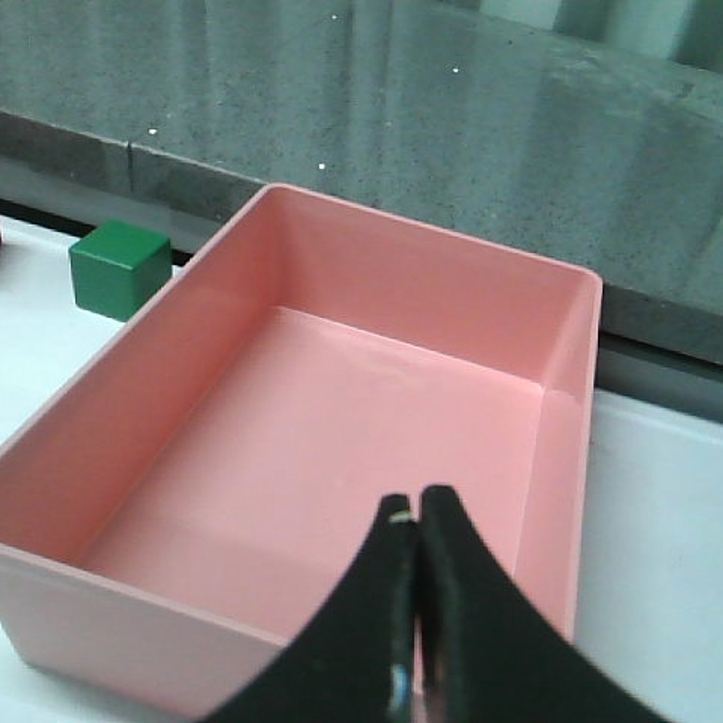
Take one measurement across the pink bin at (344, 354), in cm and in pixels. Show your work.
True size ≈ 24.8 cm
Opposite edges: (17, 432), (584, 478)
Apparent size = √((584 − 17)² + (478 − 432)²) = 569 px
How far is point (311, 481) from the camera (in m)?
0.441
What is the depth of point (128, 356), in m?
0.375
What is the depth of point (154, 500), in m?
0.409
